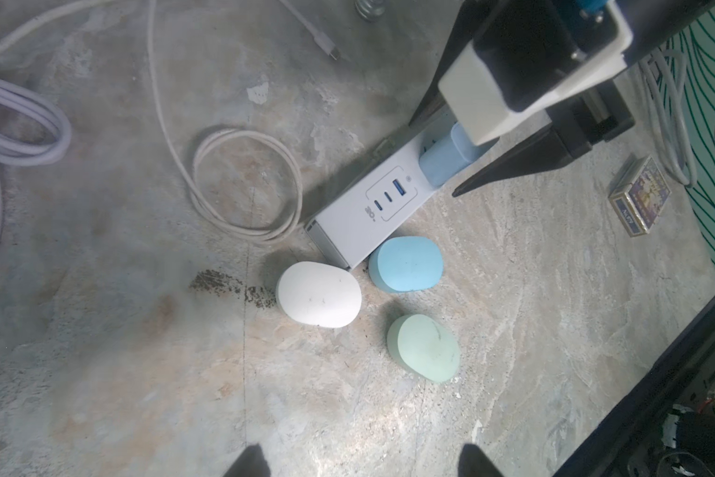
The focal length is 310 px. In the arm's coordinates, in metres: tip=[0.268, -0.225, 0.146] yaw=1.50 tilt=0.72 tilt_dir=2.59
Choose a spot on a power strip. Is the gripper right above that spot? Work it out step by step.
Power strip: pixel (355, 223)
Spot straight below the gripper: (287, 383)
Offset right in the picture ≈ 0.039 m
Offset up in the picture ≈ 0.105 m
Picture right, in the arm's axes = (cos(yaw), sin(yaw)) = (cos(1.50), sin(1.50)) = (0.071, 0.997)
Picture up, in the arm's axes = (-sin(yaw), cos(yaw)) = (-0.997, 0.071)
Move = offset right × picture right + offset up × picture up = 0.039 × (0.071, 0.997) + 0.105 × (-0.997, 0.071) = (-0.102, 0.046) m
New position = tip + move = (0.268, -0.225) + (-0.102, 0.046) = (0.166, -0.179) m
Length of the move = √((-0.102)² + 0.046²) = 0.112 m
Lined up (within 0.02 m)? 0.112 ≥ 0.02, so no
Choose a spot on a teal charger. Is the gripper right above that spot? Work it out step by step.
Teal charger: pixel (405, 262)
Spot straight below the gripper: (287, 383)
Offset right in the picture ≈ 0.081 m
Offset up in the picture ≈ 0.082 m
Picture right, in the arm's axes = (cos(yaw), sin(yaw)) = (cos(1.50), sin(1.50)) = (0.071, 0.997)
Picture up, in the arm's axes = (-sin(yaw), cos(yaw)) = (-0.997, 0.071)
Move = offset right × picture right + offset up × picture up = 0.081 × (0.071, 0.997) + 0.082 × (-0.997, 0.071) = (-0.076, 0.087) m
New position = tip + move = (0.268, -0.225) + (-0.076, 0.087) = (0.192, -0.138) m
Length of the move = √((-0.076)² + 0.087²) = 0.116 m
Lined up (within 0.02 m)? 0.116 ≥ 0.02, so no
